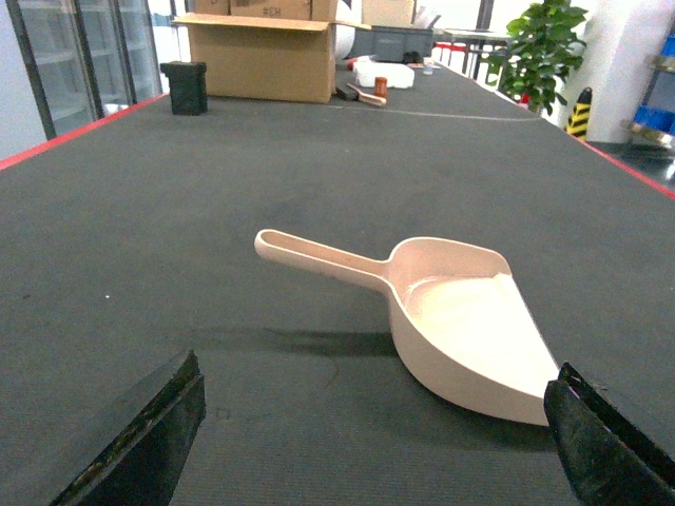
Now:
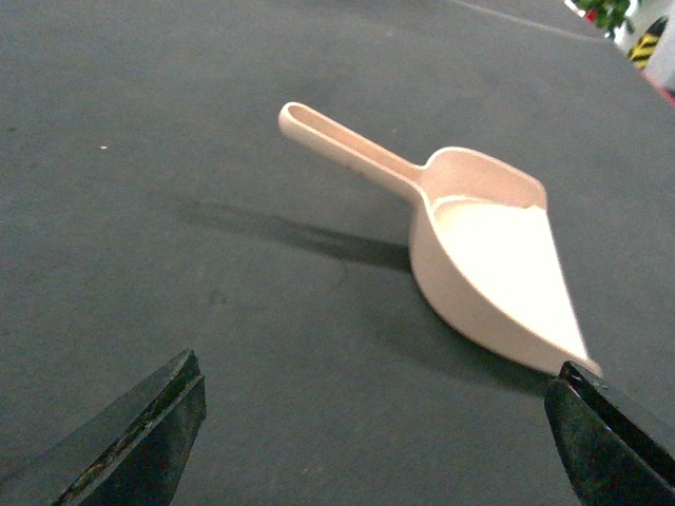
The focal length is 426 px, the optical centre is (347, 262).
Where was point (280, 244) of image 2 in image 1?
[273, 353]
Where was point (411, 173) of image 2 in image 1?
[377, 268]
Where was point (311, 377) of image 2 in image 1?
[318, 473]
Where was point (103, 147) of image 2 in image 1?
[107, 296]
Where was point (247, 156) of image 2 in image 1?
[234, 280]
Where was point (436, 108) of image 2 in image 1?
[397, 205]
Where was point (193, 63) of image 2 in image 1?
[179, 209]
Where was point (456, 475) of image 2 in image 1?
out of view
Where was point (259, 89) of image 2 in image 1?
[239, 219]
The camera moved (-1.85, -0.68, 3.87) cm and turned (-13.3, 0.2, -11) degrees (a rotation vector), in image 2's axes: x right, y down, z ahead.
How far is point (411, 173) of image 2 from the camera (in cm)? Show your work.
Same point in image 1: (377, 268)
Lens distortion: small
Without the rotation = (377, 268) rotated by (13.3, -0.2, 11) degrees = (384, 174)
Parallax in x = 384 - 411 = -27 px
Pixels from centre = 384 - 347 = 37 px
Depth = (focal length * move right - pixels from centre * move ahead) / parallax = (426 * (-1.85) - 37 * 3.87) / (-27) = (-788.1 - 143.19) / (-27) = -931.29 / (-27) = 34.5 cm
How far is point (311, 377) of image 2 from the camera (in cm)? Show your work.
Same point in image 1: (318, 473)
Lens distortion: small
Without the rotation = (318, 473) rotated by (13.3, -0.2, 11) degrees = (291, 353)
Parallax in y = 353 - 377 = -24 px
Pixels from centre = 353 - 262 = 91 px
Depth = (focal length * move down - pixels from centre * move ahead) / parallax = (426 * (-0.68) - 91 * 3.87) / (-24) = (-289.68 - 352.17) / (-24) = -641.85 / (-24) = 26.7 cm
